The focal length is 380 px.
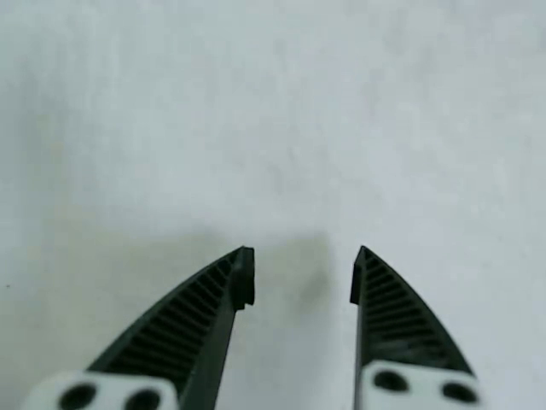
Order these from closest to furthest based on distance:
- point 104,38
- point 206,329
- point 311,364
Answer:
point 206,329, point 311,364, point 104,38

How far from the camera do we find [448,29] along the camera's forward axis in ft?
0.476

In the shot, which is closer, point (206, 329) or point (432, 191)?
point (206, 329)

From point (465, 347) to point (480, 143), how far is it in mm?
71

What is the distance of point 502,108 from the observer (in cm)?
13.9

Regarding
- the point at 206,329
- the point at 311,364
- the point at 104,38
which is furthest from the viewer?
the point at 104,38

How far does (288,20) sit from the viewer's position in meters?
0.151

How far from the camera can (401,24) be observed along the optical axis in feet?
0.481

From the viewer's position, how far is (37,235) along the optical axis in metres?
0.148

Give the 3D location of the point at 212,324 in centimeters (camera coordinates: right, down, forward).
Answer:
(-1.5, 2.9, 9.4)

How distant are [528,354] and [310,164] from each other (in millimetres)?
97

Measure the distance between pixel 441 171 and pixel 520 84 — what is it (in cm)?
4.3

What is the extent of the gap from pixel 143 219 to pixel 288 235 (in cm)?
5.5

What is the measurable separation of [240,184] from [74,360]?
8.7 cm

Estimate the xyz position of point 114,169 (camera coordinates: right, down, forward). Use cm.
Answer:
(-6.1, -1.4, 14.9)

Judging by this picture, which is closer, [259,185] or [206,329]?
[206,329]

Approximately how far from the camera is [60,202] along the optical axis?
0.489ft

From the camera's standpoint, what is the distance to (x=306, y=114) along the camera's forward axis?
0.476 feet

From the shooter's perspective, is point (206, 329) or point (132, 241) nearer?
point (206, 329)

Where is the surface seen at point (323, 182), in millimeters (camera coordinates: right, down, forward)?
(18, -8, 141)

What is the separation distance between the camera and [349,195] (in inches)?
5.51

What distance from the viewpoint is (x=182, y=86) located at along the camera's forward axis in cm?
15.1
